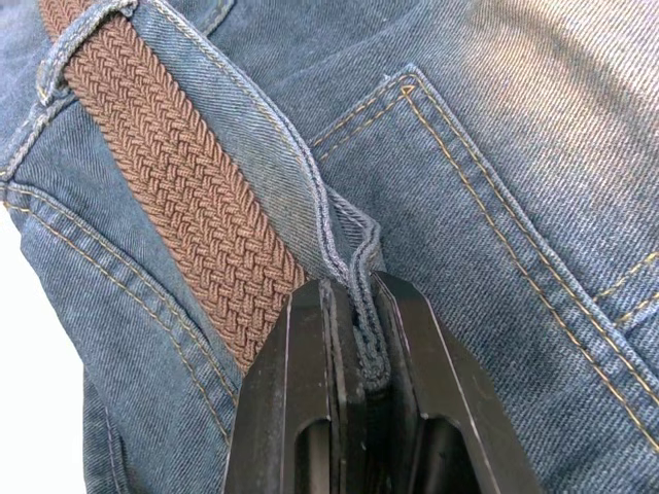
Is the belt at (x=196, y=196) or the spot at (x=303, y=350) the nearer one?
spot at (x=303, y=350)

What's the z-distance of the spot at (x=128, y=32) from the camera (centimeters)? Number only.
13.4

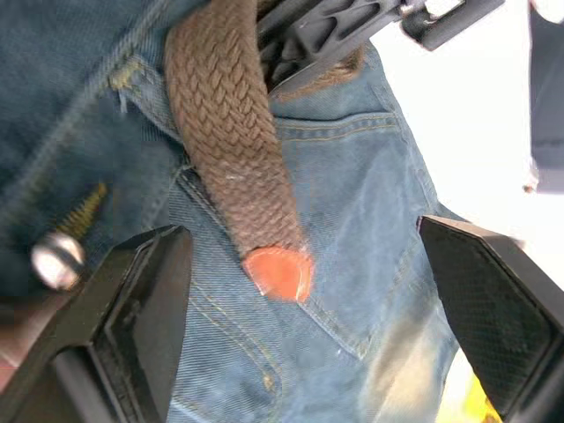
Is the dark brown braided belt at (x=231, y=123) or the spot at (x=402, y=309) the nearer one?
dark brown braided belt at (x=231, y=123)

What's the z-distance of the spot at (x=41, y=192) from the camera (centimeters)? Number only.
9.6

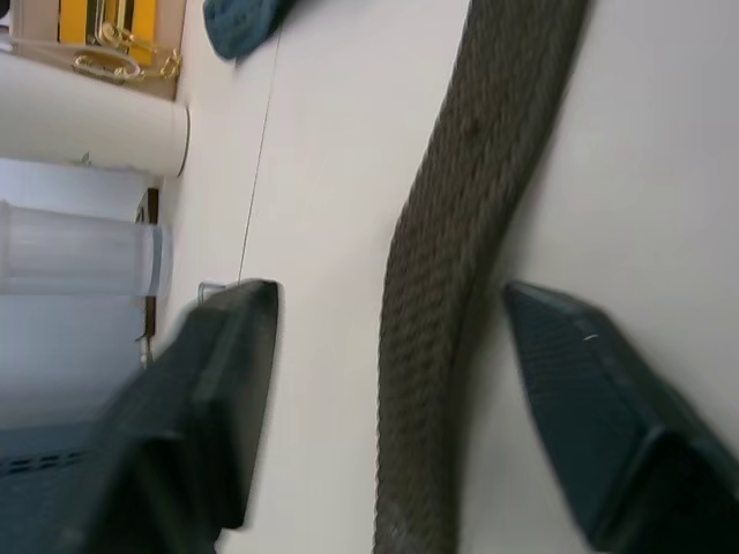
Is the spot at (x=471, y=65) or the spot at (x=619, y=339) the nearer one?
spot at (x=619, y=339)

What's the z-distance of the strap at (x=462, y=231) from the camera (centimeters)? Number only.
8.9

